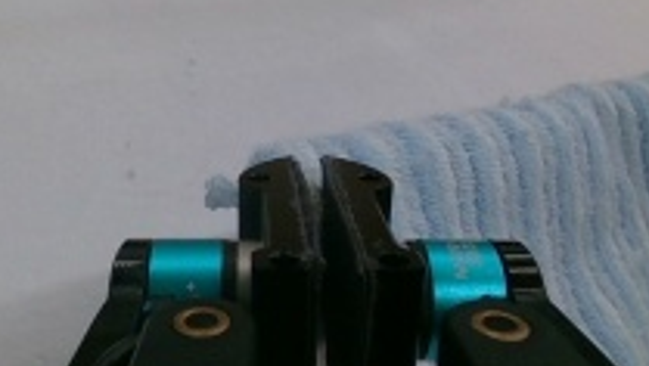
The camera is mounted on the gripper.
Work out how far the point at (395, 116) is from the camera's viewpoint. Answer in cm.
about 26.4 centimeters
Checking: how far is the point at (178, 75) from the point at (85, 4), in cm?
about 4.8 centimeters
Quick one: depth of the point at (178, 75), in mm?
about 232 millimeters
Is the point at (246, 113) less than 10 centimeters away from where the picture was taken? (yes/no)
no
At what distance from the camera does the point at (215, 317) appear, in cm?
about 7.1 centimeters
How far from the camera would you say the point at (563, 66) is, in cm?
about 35.0 centimeters
